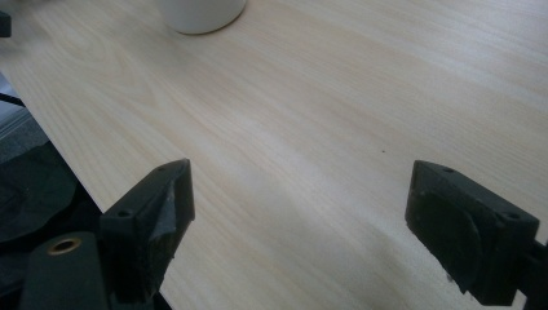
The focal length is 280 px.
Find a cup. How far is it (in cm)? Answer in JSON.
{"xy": [194, 16], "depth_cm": 20.4}
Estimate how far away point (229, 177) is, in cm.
15.4
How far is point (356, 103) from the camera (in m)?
0.16
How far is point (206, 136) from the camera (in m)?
0.17
